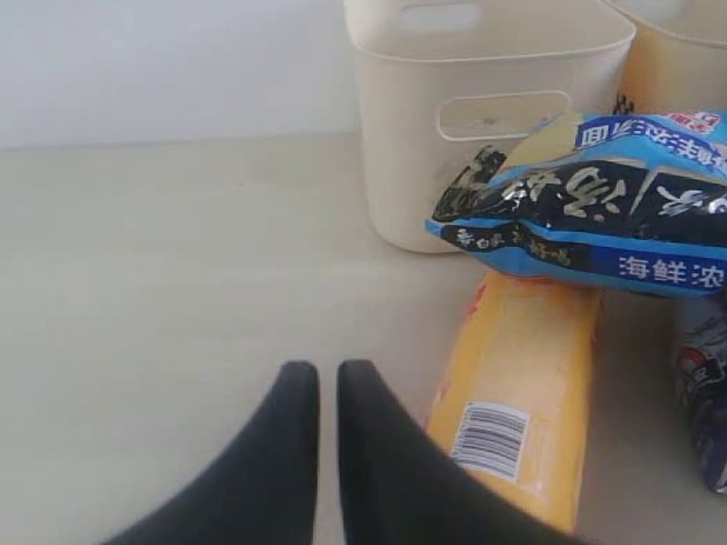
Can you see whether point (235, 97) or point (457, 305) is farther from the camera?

Point (235, 97)

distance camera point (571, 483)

About 0.257 m

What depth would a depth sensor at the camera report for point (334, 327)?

About 0.420 m

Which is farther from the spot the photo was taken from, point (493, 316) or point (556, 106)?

Point (556, 106)

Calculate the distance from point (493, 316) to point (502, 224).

About 0.054 m

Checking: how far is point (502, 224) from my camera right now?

About 0.276 m

